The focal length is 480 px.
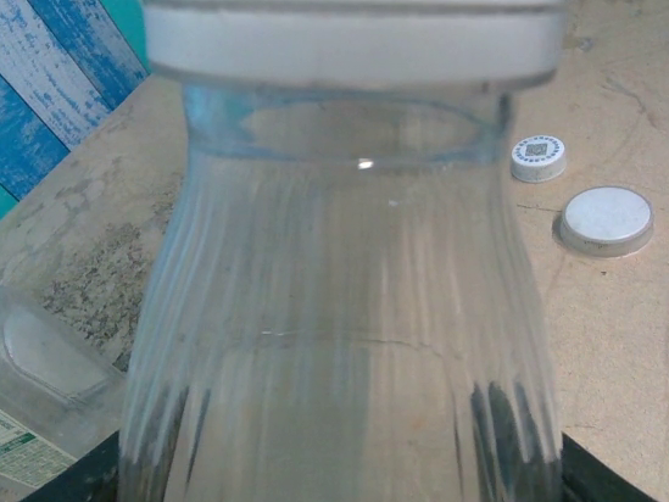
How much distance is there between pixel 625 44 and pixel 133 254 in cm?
40.3

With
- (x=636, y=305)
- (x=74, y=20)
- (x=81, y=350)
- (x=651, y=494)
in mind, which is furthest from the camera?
(x=74, y=20)

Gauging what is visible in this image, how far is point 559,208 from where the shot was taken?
25.6cm

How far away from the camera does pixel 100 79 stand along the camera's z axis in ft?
2.159

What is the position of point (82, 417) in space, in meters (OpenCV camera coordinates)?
(-0.120, 0.079, 0.226)

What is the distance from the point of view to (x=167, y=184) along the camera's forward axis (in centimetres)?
44.2

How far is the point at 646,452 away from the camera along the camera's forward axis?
0.167 metres

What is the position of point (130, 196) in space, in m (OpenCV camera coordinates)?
(-0.194, -0.052, 0.451)

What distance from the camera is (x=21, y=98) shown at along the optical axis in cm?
56.7

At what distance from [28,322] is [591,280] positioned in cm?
25.7

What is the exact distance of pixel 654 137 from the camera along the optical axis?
0.267 m

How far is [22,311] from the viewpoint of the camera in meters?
0.211

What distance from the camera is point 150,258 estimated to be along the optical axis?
36.5cm

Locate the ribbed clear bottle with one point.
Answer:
(344, 353)

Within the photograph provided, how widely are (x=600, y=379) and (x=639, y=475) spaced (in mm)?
37

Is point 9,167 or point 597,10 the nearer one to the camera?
point 597,10

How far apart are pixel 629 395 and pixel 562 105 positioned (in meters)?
0.208

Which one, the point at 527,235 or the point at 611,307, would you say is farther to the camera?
the point at 527,235
